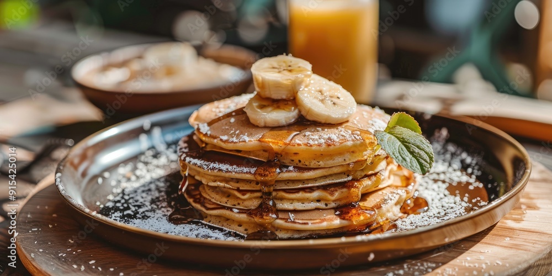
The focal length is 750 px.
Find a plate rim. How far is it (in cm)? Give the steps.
Position in the image: (287, 243)
Edge pixels: (62, 197), (522, 190)
Size in the image = √((522 - 62)² + (197 - 190)²) = 460 px
True size ≈ 21.9 cm
Distance = focal length · true size / size in the image = 750 · 21.9 / 460 = 35.7 cm
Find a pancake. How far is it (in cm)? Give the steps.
Position in the image: (291, 172)
Edge pixels: (180, 160), (415, 185)
Size in the image = √((415 - 180)² + (185 - 160)²) = 236 px
True size ≈ 13.0 cm
Distance = focal length · true size / size in the image = 750 · 13.0 / 236 = 41.3 cm
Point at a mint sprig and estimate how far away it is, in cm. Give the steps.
Position in the image: (406, 143)
Edge pixels: (389, 120), (428, 171)
Size in the image = √((428 - 389)² + (171 - 120)²) = 64 px
True size ≈ 3.5 cm
Distance = focal length · true size / size in the image = 750 · 3.5 / 64 = 41.0 cm
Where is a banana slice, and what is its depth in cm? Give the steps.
Position in the image: (280, 76)
Edge pixels: (253, 80), (312, 71)
Size in the image = √((312 - 253)² + (80 - 71)²) = 60 px
True size ≈ 3.4 cm
Distance = focal length · true size / size in the image = 750 · 3.4 / 60 = 42.5 cm
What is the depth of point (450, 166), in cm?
47.4
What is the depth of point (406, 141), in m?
0.406
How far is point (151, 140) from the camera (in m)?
0.524
